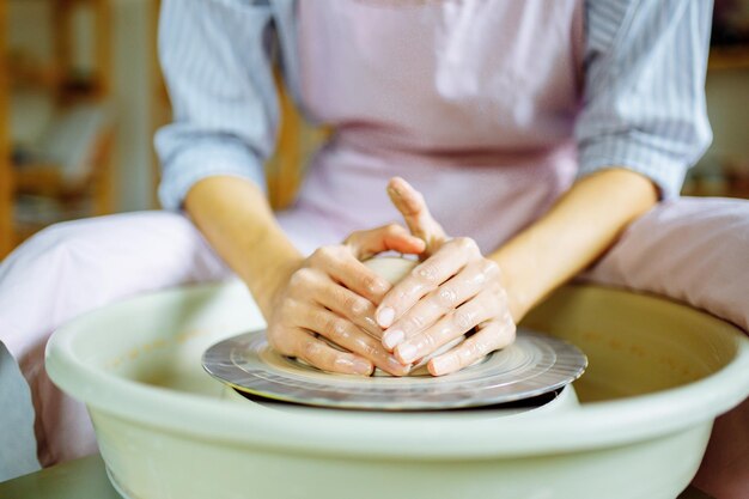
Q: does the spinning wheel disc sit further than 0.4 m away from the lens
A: Yes.
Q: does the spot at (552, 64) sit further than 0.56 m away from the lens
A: Yes.
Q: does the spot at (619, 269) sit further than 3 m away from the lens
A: No.
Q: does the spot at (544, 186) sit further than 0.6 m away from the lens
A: Yes.
